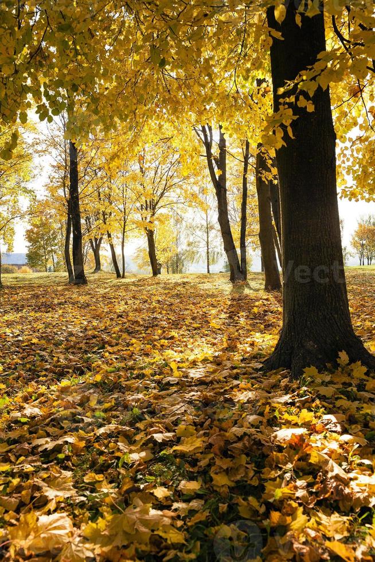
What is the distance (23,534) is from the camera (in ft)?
5.40

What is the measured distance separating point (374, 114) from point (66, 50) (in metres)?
5.03

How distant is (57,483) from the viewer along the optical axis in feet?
6.71

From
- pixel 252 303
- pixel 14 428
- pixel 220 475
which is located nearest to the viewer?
pixel 220 475

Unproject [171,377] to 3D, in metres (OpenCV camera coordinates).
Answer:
(-0.18, 1.08, 3.65)

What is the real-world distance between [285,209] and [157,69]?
242 cm

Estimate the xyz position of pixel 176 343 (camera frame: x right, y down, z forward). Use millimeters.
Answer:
(-180, 1011, 5242)

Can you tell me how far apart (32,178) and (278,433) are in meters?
18.7

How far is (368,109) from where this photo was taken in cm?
552

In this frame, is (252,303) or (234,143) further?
(234,143)

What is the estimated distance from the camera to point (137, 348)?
4906 mm

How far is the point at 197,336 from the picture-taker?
5691 millimetres

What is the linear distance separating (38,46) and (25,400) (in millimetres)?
3639

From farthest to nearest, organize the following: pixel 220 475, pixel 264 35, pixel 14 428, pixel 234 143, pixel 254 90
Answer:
1. pixel 234 143
2. pixel 254 90
3. pixel 264 35
4. pixel 14 428
5. pixel 220 475

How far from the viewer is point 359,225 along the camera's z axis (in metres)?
49.8

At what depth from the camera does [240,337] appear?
538 cm

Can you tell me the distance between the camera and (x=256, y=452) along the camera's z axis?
2.18 metres

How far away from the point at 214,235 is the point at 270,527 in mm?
33710

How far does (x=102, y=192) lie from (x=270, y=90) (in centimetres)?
1509

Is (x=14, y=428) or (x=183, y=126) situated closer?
(x=14, y=428)

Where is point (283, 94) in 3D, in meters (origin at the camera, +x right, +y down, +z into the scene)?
(1.10, -2.13, 3.72)

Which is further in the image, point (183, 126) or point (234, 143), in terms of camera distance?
point (234, 143)

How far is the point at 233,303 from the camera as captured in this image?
28.6 feet
